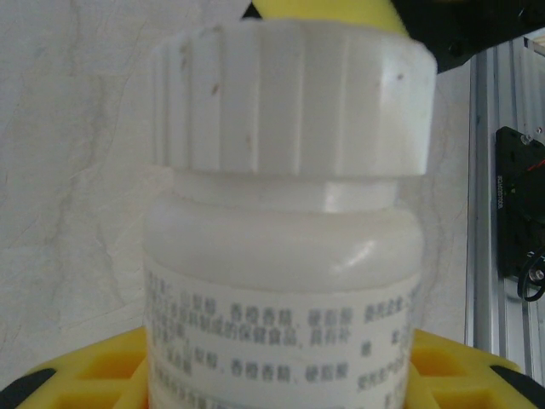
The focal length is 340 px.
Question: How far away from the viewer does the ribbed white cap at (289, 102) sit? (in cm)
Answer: 4.7

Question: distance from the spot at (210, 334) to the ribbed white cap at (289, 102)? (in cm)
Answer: 3.6

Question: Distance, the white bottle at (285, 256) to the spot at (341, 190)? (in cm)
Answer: 1.3

